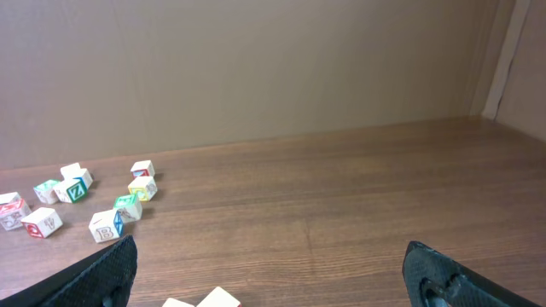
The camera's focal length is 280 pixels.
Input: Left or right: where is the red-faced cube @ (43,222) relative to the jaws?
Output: Left
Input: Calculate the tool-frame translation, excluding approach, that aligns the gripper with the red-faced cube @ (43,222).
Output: Left: 12.9 in, down: 7.2 in
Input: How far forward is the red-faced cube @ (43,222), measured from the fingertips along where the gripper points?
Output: About 9.5 in
